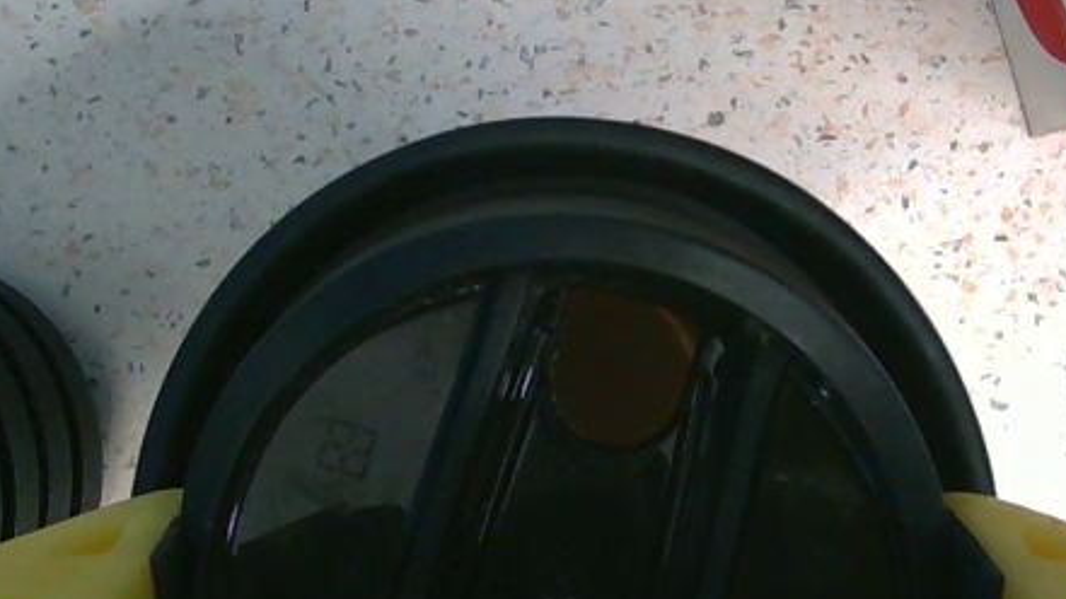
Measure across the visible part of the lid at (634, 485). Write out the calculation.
True span: about 6.7 cm
Edges: (187, 485), (939, 485)
Span in pixels = 939 - 187 = 752 px
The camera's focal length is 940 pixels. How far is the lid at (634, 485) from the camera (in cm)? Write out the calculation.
Distance from the camera = focal length * true span / span in pixels = 940 * 6.7 / 752 = 8.4 cm
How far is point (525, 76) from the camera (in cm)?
20.6
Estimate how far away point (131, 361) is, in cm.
20.6
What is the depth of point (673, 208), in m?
0.090
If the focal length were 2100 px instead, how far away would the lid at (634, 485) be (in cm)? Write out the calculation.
Distance from the camera = focal length * true span / span in pixels = 2100 * 6.7 / 752 = 18.7 cm
